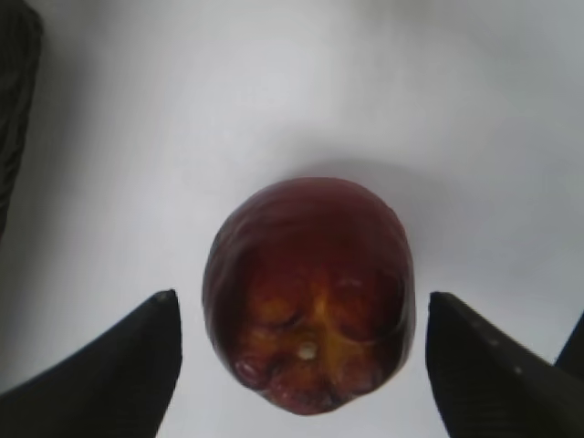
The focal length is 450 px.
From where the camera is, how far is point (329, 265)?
0.324 ft

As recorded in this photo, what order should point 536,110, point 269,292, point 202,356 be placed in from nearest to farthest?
point 269,292 → point 536,110 → point 202,356

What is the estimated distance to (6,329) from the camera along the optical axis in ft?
0.619

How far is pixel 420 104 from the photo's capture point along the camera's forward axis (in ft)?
0.505

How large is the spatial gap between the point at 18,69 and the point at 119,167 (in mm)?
44

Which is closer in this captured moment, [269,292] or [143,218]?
[269,292]

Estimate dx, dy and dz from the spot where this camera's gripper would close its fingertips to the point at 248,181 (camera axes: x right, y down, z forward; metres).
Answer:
(-0.018, -0.040, 0.045)

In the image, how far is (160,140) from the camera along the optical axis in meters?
0.165

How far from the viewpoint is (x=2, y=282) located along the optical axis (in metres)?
0.184

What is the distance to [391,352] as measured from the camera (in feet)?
0.331

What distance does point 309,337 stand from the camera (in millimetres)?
97

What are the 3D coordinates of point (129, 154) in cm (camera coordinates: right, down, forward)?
(-6.0, -1.8, 16.7)

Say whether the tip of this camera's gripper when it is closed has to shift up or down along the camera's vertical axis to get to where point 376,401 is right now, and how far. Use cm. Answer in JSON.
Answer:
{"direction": "down", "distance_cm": 4.8}

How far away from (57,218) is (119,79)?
60 millimetres

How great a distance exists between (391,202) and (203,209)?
70 millimetres

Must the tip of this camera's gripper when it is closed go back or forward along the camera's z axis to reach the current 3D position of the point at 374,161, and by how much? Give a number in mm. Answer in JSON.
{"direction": "forward", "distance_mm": 39}

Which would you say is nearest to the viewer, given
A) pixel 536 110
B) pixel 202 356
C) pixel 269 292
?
pixel 269 292

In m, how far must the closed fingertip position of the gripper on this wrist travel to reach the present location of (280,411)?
0.085

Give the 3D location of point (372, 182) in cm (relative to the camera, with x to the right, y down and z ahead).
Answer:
(2.9, -0.8, 16.1)

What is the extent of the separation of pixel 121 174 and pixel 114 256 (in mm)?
33

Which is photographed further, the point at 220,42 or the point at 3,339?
the point at 3,339

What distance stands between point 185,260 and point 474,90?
121 mm

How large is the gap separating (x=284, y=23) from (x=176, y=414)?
6.36 inches

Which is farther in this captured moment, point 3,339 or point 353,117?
point 3,339

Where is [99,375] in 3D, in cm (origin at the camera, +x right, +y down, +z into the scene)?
(-3.4, 3.0, 7.9)

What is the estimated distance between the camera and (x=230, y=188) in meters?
0.166

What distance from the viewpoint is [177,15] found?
0.154 meters
